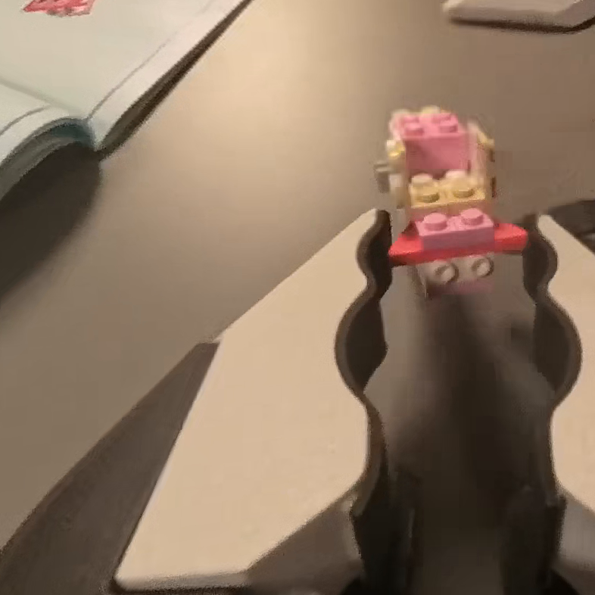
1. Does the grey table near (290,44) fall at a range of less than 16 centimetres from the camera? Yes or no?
no
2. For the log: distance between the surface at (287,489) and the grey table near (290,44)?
18.3 centimetres
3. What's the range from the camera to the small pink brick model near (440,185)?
12.9 centimetres
